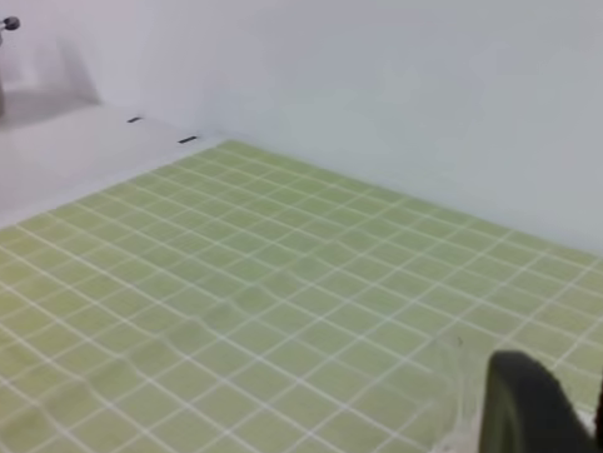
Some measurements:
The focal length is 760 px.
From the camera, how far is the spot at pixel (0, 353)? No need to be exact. Estimated at 0.66 m.
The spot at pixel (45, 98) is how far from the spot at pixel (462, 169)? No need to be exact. About 0.84 m.
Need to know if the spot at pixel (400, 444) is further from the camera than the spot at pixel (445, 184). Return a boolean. false
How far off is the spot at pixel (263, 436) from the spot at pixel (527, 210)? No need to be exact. Around 0.43 m.
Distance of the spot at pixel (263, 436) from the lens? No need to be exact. 0.56 m or so.
